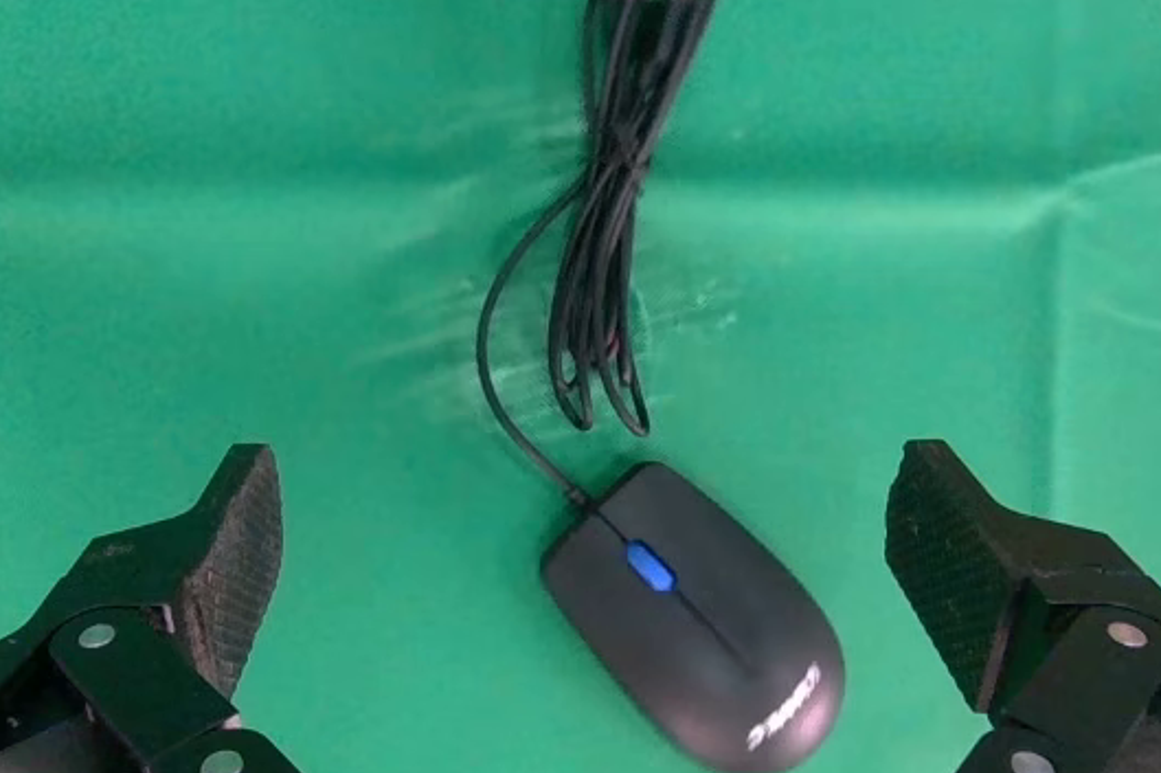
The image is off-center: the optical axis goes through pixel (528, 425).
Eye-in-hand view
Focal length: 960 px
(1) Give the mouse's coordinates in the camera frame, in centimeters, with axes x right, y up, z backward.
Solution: (5.2, -6.0, -29.0)
